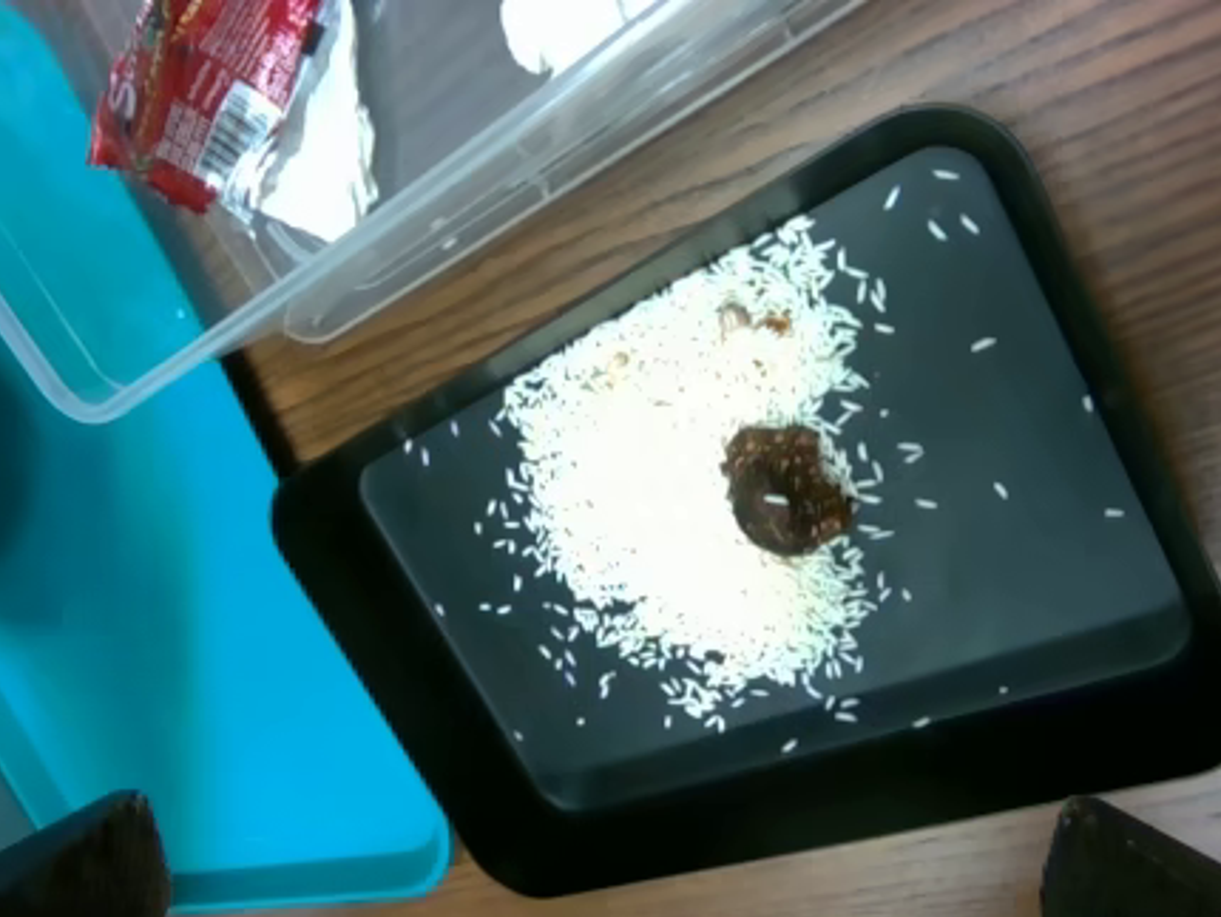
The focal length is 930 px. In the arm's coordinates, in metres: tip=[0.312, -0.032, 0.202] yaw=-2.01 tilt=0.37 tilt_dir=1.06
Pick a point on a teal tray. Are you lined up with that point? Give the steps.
Teal tray: pixel (157, 679)
Going straight down, the gripper lands at: (859, 370)
Gap right in the image ≈ -0.325 m
Gap up in the image ≈ -0.190 m
Image right, in the arm's axes = (cos(yaw), sin(yaw)) = (cos(-2.01), sin(-2.01)) = (-0.425, -0.905)
Image up, in the arm's axes = (-sin(yaw), cos(yaw)) = (0.905, -0.425)
Move = gap right × image right + gap up × image up = -0.325 × (-0.425, -0.905) + (-0.190) × (0.905, -0.425) = (-0.034, 0.375) m
New position = tip + move = (0.312, -0.032) + (-0.034, 0.375) = (0.278, 0.343) m
Length of the move = √((-0.034)² + 0.375²) = 0.377 m
Lined up (within 0.02 m)? 0.377 ≥ 0.02, so no
